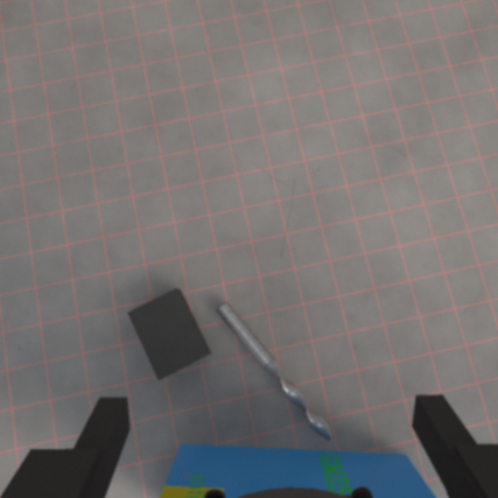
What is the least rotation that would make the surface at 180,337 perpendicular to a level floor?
90 deg
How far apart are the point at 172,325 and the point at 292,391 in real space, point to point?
8.9cm
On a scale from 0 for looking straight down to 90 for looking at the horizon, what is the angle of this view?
11 deg
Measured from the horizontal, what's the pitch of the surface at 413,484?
78 deg
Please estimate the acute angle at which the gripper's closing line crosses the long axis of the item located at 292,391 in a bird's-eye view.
50 deg
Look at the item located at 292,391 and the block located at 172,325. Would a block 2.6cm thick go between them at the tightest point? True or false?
false
